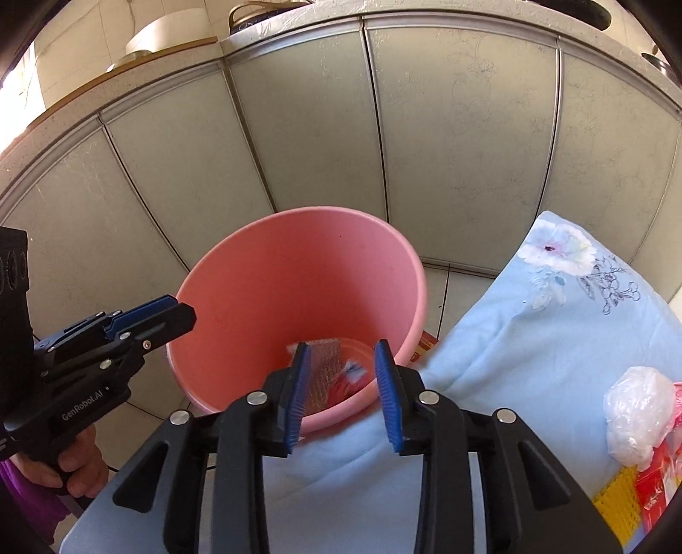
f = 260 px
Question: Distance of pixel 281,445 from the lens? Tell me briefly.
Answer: 6.5 cm, roughly.

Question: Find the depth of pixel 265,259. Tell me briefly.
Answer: Approximately 29.1 cm.

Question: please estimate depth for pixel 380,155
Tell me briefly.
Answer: Its depth is about 57.3 cm.

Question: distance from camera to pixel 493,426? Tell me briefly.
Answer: That's 6.1 cm.

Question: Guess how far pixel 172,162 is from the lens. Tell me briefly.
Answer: 45.0 cm from the camera.

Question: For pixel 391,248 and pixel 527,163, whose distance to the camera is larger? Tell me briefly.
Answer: That would be pixel 527,163.

